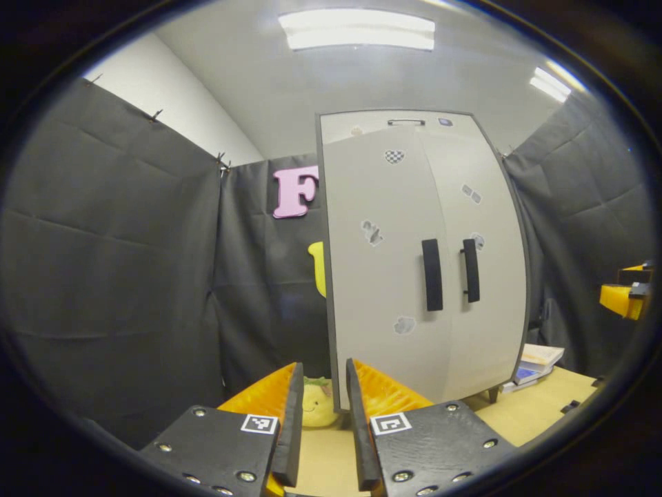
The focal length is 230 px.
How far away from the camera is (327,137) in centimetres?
58.8

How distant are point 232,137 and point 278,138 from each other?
779 mm

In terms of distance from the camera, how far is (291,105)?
2019mm

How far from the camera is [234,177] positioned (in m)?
1.237

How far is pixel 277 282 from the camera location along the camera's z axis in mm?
1071

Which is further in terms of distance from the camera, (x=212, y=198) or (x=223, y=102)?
(x=223, y=102)

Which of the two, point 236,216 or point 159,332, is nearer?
point 159,332

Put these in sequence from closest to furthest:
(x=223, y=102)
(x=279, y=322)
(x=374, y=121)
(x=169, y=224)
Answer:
(x=374, y=121) < (x=169, y=224) < (x=279, y=322) < (x=223, y=102)

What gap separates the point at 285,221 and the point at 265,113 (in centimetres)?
197.8

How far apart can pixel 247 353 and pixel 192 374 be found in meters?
0.350

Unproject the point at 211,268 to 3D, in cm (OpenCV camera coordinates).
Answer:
(-63.8, 11.8, 105.2)

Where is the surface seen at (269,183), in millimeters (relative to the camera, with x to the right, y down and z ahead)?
(-359, -431, 1207)

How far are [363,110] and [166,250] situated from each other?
983 millimetres

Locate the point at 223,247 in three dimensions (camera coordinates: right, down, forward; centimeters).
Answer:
(-58.3, -0.8, 110.0)

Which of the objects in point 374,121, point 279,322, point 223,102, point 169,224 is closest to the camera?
point 374,121

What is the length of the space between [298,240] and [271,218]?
216 mm

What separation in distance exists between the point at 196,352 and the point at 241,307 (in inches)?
14.49

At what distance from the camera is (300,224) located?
1148 mm

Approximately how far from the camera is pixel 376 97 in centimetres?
197.7

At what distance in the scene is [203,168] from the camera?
1.052 meters

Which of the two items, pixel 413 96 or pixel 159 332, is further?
pixel 413 96

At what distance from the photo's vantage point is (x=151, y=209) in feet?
2.225

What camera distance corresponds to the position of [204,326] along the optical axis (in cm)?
90.1
